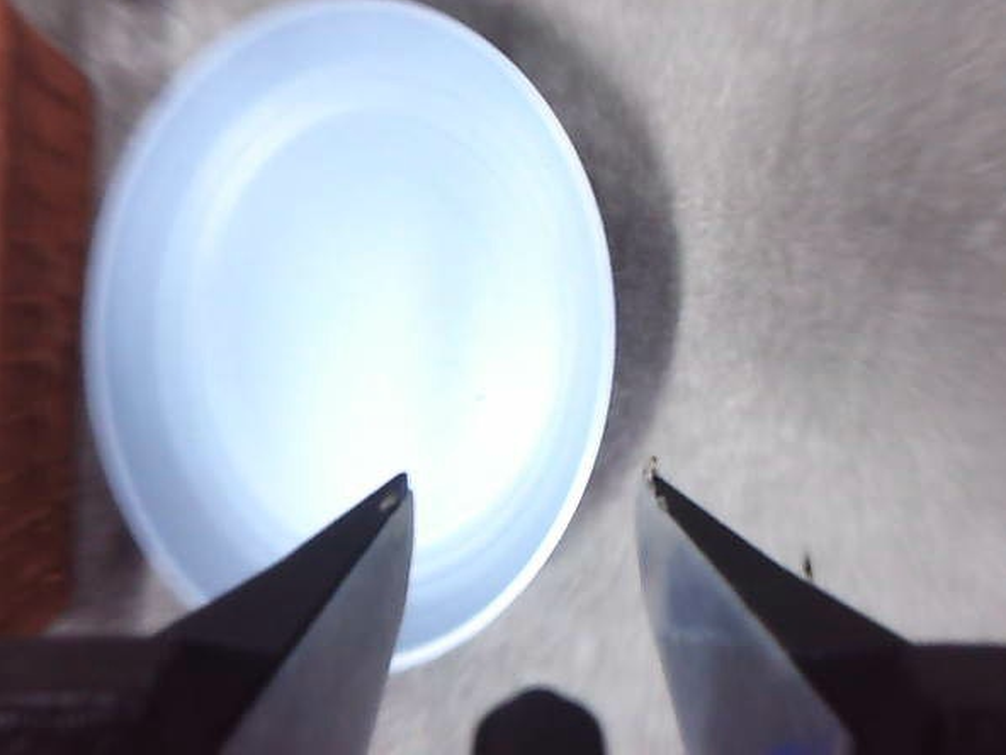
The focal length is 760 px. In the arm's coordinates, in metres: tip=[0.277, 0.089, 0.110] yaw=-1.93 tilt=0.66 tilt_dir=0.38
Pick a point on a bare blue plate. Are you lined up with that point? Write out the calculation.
Bare blue plate: at (335, 303)
Going straight down, the gripper lands at: (691, 486)
Error right in the image ≈ -0.124 m
Error up in the image ≈ 0.057 m
Image right, in the arm's axes = (cos(yaw), sin(yaw)) = (cos(-1.93), sin(-1.93)) = (-0.352, -0.936)
Image up, in the arm's axes = (-sin(yaw), cos(yaw)) = (0.936, -0.352)
Move = error right * image right + error up * image up = -0.124 * (-0.352, -0.936) + 0.057 * (0.936, -0.352) = (0.097, 0.096) m
Target = tip + move = (0.277, 0.089) + (0.097, 0.096) = (0.374, 0.185) m
Distance to move = sqrt(0.097^2 + 0.096^2) = 0.136 m
Lined up (within 0.02 m)? 0.136 >= 0.02, so no
